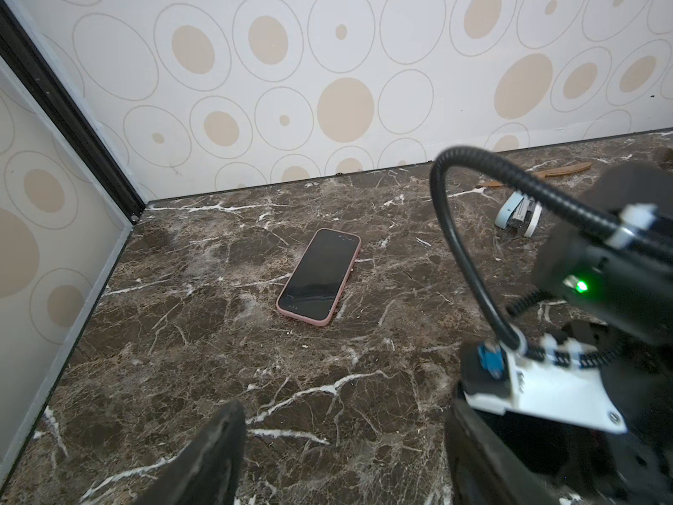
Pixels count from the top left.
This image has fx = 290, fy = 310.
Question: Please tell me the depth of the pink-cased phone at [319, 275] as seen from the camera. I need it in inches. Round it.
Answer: 15 in or so.

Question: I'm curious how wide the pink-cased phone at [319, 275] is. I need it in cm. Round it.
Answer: Something like 8 cm.

